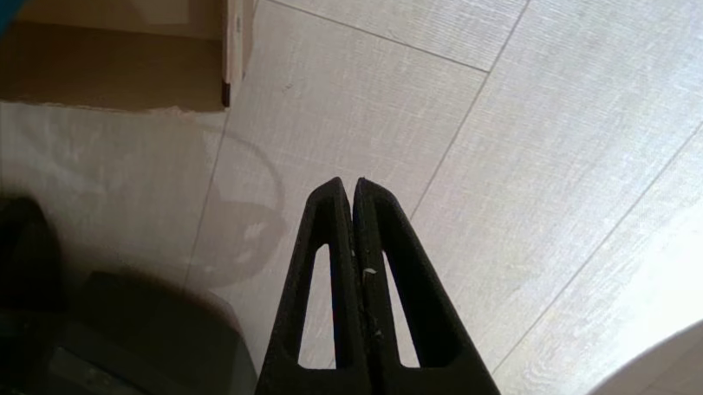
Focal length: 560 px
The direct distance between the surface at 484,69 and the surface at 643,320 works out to 378 mm.
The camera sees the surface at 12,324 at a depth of 388 mm.
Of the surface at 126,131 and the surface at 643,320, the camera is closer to the surface at 126,131.
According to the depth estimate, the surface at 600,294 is 638 mm from the camera.
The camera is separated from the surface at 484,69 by 482 mm.
